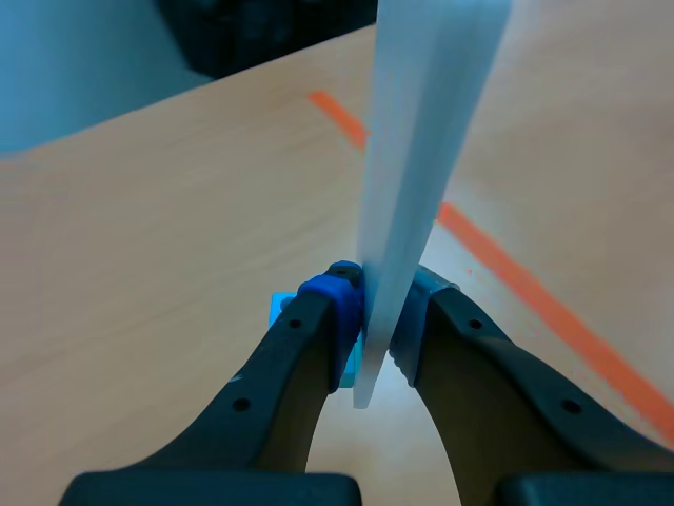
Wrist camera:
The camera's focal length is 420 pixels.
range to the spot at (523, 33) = 0.493 m
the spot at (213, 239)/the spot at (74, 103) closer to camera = the spot at (213, 239)
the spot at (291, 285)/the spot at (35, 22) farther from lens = the spot at (35, 22)
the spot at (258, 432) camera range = 0.063 m
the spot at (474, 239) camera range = 0.306 m
